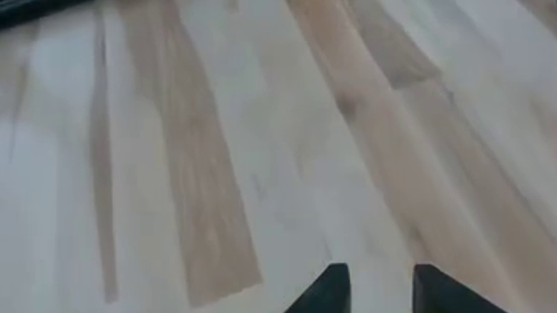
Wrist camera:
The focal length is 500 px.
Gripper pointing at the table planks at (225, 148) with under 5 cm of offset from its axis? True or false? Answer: False.
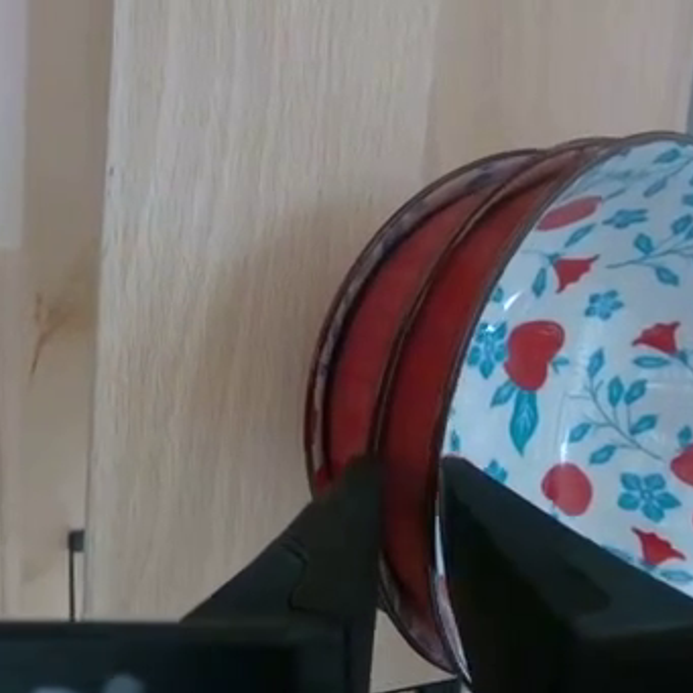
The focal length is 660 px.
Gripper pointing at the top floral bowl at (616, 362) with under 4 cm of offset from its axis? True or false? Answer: False.
